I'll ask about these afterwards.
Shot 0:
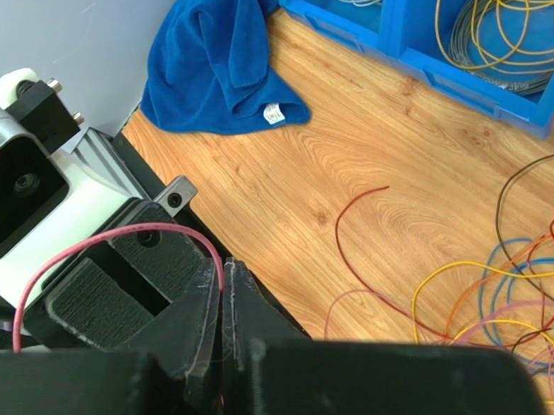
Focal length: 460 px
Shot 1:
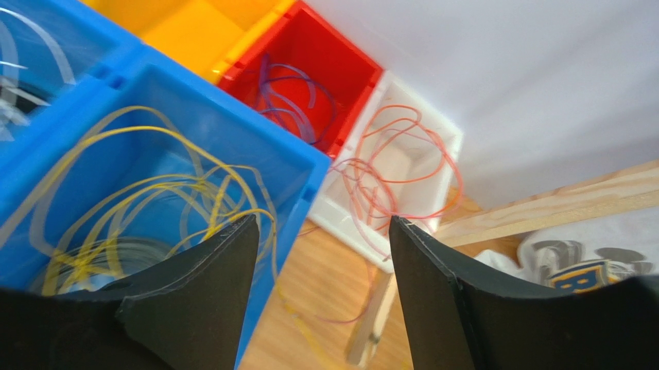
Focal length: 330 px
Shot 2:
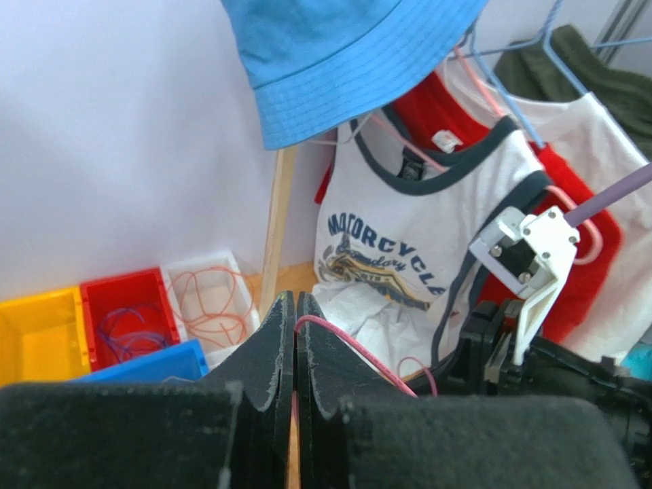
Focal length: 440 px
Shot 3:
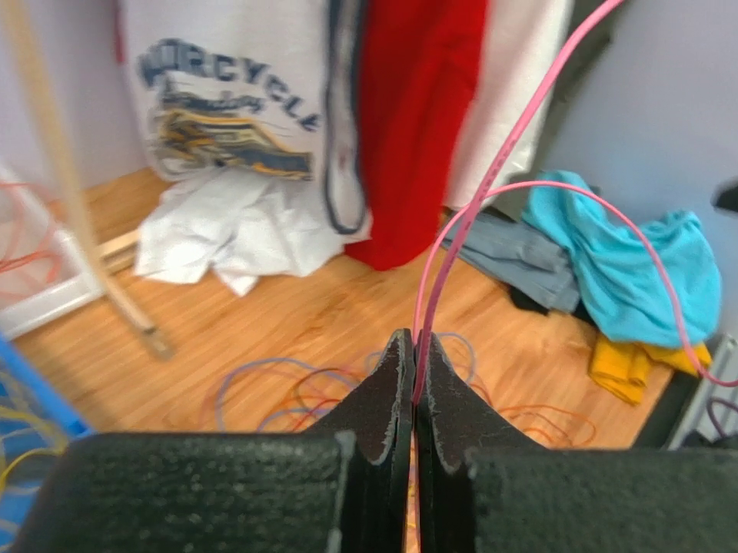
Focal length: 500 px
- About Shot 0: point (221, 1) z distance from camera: 0.553 meters
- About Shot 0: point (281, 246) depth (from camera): 0.526 meters
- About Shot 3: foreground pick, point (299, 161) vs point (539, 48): point (539, 48)
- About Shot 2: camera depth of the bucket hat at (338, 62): 0.330 meters
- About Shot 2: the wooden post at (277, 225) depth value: 0.520 meters
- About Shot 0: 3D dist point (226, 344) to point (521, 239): 0.407 meters
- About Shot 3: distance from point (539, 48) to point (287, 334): 0.394 meters
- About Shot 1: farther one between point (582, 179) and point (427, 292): point (582, 179)
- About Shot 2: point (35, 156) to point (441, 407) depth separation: 0.466 meters
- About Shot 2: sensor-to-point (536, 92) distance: 0.670 meters
